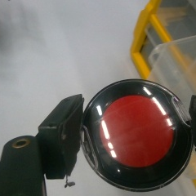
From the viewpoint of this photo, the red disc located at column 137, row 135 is 3.2 inches away.
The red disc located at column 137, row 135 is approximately 1.3 inches in width.
